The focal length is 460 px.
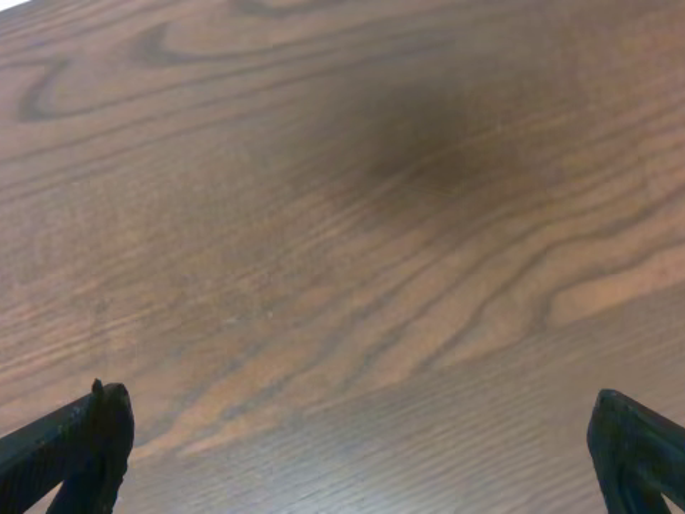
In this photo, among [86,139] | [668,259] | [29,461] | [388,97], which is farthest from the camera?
[86,139]

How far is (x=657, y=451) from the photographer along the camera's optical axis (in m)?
0.07

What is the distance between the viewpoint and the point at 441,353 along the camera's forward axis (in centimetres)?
26.1

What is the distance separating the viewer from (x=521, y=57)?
29.6 cm

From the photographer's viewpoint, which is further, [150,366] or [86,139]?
[86,139]

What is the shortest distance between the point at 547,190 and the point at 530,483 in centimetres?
16.5

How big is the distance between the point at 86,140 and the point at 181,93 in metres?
0.07

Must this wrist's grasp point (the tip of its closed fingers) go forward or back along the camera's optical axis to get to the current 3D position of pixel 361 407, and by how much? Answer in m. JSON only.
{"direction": "forward", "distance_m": 0.166}

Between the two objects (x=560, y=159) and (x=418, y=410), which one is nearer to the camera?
(x=418, y=410)

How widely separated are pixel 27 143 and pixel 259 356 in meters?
0.23

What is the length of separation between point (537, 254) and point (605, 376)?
0.08 m

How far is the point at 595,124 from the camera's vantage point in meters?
0.28

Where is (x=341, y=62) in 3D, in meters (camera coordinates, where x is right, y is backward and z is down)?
(0.000, -0.312, -0.132)

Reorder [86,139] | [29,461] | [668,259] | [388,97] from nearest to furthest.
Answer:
1. [29,461]
2. [668,259]
3. [388,97]
4. [86,139]

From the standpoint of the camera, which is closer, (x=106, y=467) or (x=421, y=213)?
(x=106, y=467)

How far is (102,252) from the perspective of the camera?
0.30 metres

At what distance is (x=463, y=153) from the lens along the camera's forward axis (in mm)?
287

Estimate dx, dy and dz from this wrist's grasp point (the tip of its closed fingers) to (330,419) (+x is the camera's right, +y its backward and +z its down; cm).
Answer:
(-1.0, -16.7, 5.7)

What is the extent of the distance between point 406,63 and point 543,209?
0.430 feet

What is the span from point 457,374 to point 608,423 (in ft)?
0.57

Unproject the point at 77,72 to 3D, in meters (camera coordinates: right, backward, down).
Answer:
(-0.191, -0.339, -0.134)

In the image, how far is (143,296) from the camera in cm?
29.4

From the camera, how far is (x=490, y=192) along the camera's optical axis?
279 mm

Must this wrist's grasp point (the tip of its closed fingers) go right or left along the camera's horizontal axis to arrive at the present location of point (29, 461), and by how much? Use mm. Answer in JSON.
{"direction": "left", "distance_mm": 49}

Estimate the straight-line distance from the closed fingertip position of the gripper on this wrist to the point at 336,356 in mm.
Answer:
176

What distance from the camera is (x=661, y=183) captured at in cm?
26.6

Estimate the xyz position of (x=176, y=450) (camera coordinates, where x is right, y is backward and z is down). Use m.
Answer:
(-0.096, -0.270, 0.111)
